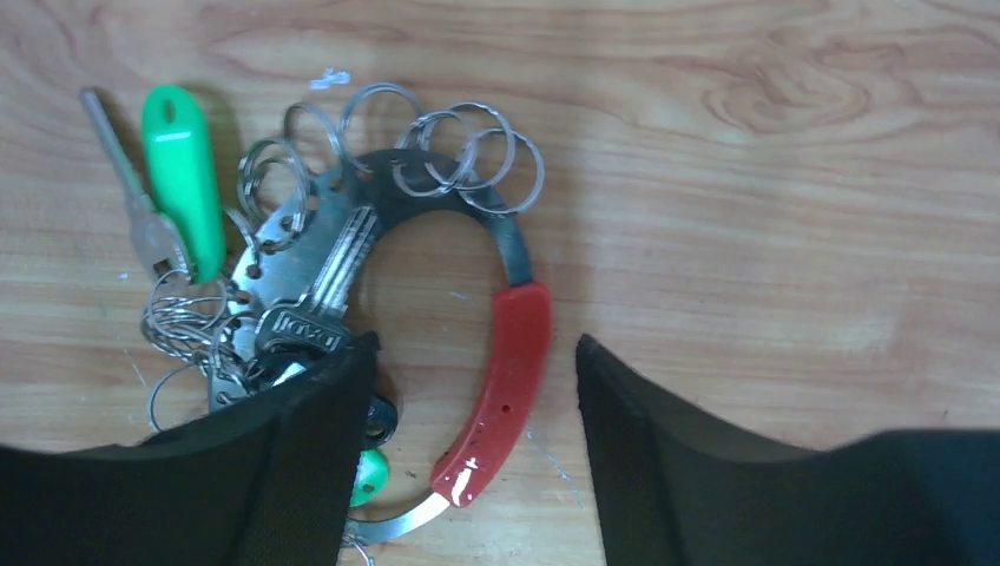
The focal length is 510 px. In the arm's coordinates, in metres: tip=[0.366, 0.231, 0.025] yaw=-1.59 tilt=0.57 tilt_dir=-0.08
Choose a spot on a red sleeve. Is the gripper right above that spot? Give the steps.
Red sleeve: pixel (510, 354)
Where the gripper would land: (475, 340)
Error right in the picture ~ 0.010 m
Error up in the picture ~ -0.004 m
Picture right, in the arm's axes = (cos(yaw), sin(yaw)) = (cos(-1.59), sin(-1.59)) = (-0.019, -1.000)
Picture up, in the arm's axes = (-sin(yaw), cos(yaw)) = (1.000, -0.019)
Move = error right * picture right + error up * picture up = 0.010 * (-0.019, -1.000) + (-0.004) * (1.000, -0.019) = (-0.004, -0.010) m
New position = tip + move = (0.366, 0.231) + (-0.004, -0.010) = (0.362, 0.221) m
Length of the move = sqrt((-0.004)**2 + (-0.010)**2) = 0.011 m
Lined up (within 0.02 m)? 0.011 < 0.02, so yes
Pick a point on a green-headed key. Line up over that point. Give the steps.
Green-headed key: pixel (184, 177)
Where the gripper would land: (475, 340)
Error right in the picture ~ -0.071 m
Error up in the picture ~ 0.050 m
Picture right, in the arm's axes = (cos(yaw), sin(yaw)) = (cos(-1.59), sin(-1.59)) = (-0.019, -1.000)
Picture up, in the arm's axes = (-sin(yaw), cos(yaw)) = (1.000, -0.019)
Move = error right * picture right + error up * picture up = -0.071 * (-0.019, -1.000) + 0.050 * (1.000, -0.019) = (0.051, 0.070) m
New position = tip + move = (0.366, 0.231) + (0.051, 0.070) = (0.417, 0.301) m
Length of the move = sqrt(0.051**2 + 0.070**2) = 0.087 m
Lined up before the move (within 0.02 m)? 0.087 >= 0.02, so no
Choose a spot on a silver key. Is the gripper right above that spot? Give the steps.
Silver key: pixel (324, 283)
Where the gripper would land: (475, 340)
Error right in the picture ~ -0.039 m
Error up in the picture ~ 0.022 m
Picture right, in the arm's axes = (cos(yaw), sin(yaw)) = (cos(-1.59), sin(-1.59)) = (-0.019, -1.000)
Picture up, in the arm's axes = (-sin(yaw), cos(yaw)) = (1.000, -0.019)
Move = error right * picture right + error up * picture up = -0.039 * (-0.019, -1.000) + 0.022 * (1.000, -0.019) = (0.023, 0.039) m
New position = tip + move = (0.366, 0.231) + (0.023, 0.039) = (0.389, 0.270) m
Length of the move = sqrt(0.023**2 + 0.039**2) = 0.045 m
Lined up (within 0.02 m)? 0.045 >= 0.02, so no
